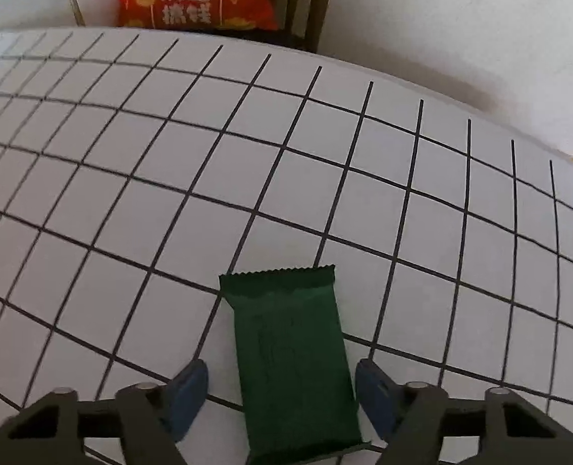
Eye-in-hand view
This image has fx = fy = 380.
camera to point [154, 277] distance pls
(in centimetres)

17.5

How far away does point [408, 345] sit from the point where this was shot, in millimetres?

169

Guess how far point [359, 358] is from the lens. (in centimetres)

16.5

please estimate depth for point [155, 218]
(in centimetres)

19.0

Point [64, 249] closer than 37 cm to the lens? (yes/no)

Yes.

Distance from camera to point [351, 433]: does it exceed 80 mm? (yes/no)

Yes.

